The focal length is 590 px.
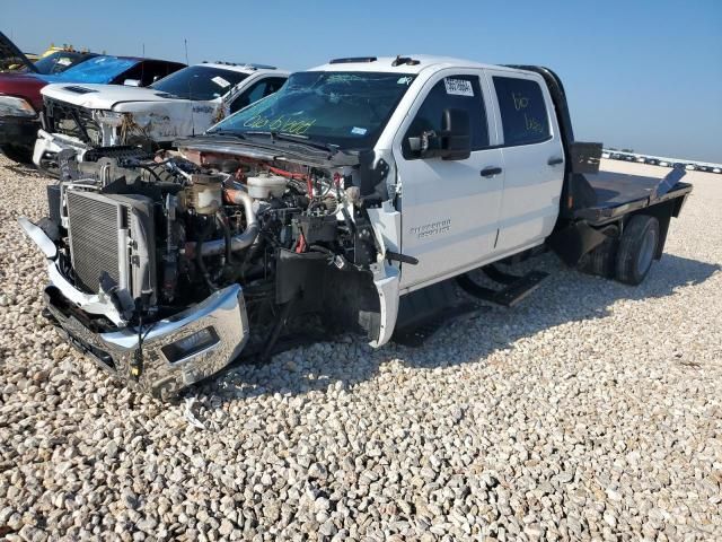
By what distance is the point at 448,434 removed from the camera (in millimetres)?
3500

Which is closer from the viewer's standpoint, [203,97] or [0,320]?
[0,320]

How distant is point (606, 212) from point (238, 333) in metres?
4.16

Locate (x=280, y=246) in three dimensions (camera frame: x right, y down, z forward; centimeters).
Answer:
(-49, -15, 358)

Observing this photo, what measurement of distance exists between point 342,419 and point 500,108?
9.51ft

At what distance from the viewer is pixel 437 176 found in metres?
4.15

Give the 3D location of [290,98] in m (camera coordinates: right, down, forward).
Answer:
(-0.57, -1.39, 4.80)

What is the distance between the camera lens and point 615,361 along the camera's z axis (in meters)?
4.75

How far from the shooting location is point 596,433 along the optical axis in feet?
12.1

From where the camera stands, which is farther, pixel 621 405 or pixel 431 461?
pixel 621 405

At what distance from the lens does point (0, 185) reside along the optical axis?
26.6 feet

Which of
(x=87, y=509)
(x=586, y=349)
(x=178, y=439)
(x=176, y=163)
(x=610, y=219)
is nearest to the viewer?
(x=87, y=509)

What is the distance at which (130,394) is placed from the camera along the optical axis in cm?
348

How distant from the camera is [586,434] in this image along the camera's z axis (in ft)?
12.0

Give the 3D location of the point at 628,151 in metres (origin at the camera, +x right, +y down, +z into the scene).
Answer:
(15.42, -6.85, 34.19)

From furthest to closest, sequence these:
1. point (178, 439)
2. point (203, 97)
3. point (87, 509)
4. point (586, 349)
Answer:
point (203, 97) → point (586, 349) → point (178, 439) → point (87, 509)

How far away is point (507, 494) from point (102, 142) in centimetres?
646

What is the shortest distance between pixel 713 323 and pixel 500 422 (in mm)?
3492

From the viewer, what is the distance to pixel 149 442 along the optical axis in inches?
123

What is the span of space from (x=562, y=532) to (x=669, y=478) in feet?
2.98

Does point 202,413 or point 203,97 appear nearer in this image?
point 202,413

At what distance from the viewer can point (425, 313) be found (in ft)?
14.8

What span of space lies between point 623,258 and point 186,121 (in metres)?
5.71
